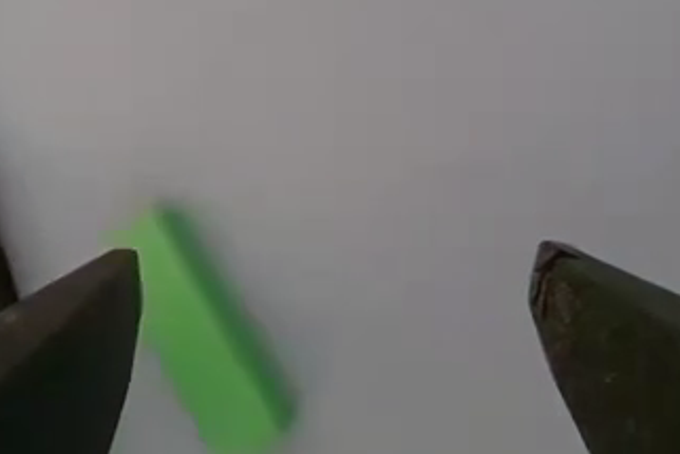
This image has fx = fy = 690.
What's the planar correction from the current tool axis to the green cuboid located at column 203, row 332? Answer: left 0.030 m, down 0.059 m
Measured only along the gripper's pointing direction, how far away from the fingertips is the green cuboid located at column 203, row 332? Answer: around 0.073 m
